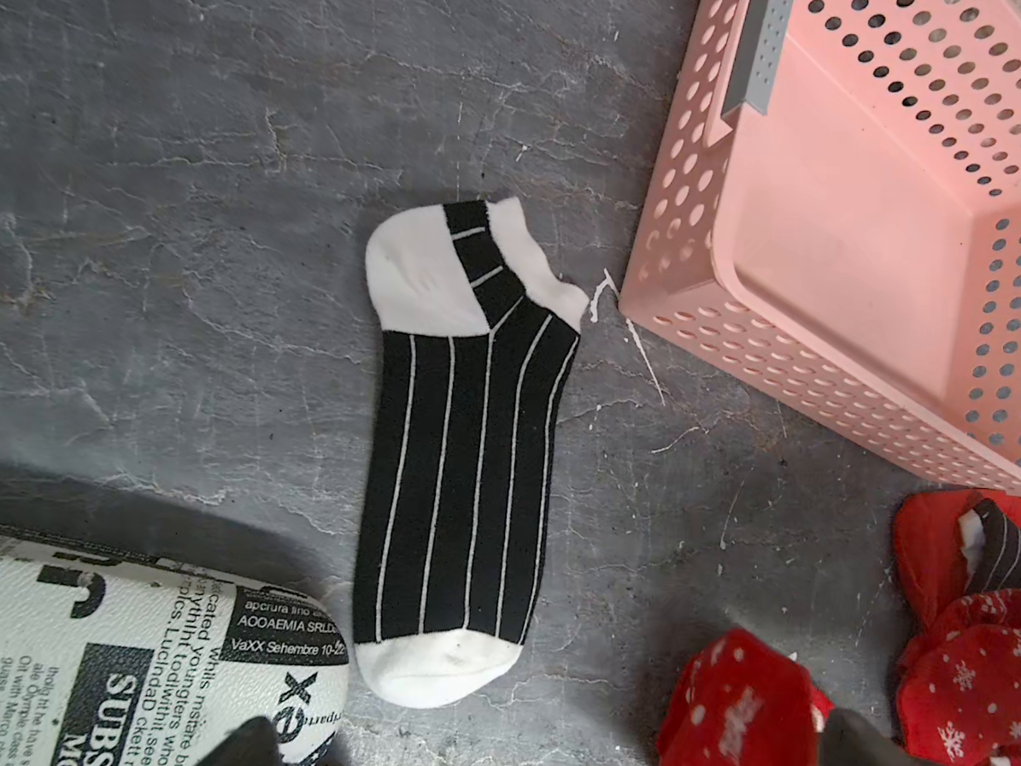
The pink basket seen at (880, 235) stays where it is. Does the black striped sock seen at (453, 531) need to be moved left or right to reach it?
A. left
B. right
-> B
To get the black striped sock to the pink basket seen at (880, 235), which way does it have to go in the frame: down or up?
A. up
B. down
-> A
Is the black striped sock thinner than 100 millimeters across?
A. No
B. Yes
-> B
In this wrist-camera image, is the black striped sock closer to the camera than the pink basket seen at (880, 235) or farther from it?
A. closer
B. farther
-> A
